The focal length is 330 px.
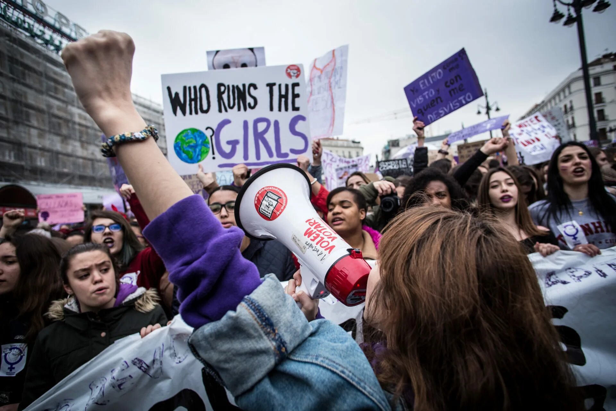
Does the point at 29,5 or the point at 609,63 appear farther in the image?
the point at 609,63

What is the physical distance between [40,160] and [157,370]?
67.1 ft

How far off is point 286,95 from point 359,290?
8.43ft

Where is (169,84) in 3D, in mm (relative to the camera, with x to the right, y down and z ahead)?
(-1324, -1149, 3135)

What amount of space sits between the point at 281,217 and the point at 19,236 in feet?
8.01

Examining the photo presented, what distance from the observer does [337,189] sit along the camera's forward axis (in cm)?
286

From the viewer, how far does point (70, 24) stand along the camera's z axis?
50.6 feet

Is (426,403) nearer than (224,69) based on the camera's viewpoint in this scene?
Yes

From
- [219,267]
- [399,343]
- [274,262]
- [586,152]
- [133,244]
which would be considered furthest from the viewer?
[133,244]

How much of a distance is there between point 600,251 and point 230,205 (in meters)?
2.48

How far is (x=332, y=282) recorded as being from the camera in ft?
3.74

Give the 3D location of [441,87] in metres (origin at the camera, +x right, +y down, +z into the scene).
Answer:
(1.73, -1.52, 4.25)

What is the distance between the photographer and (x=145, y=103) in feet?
81.0

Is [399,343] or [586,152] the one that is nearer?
[399,343]

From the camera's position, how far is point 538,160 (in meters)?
5.96

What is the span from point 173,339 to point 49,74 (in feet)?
62.2

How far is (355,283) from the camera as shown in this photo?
3.56 feet

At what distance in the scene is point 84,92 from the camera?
0.74 meters

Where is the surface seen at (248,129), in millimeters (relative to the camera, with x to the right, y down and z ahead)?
(-573, -737, 3178)

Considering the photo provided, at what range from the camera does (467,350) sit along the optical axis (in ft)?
2.42

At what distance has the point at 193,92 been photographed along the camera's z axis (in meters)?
3.16

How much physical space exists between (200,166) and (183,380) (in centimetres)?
196

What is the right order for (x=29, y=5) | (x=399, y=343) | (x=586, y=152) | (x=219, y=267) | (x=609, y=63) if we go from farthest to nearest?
(x=609, y=63) > (x=29, y=5) > (x=586, y=152) > (x=399, y=343) > (x=219, y=267)
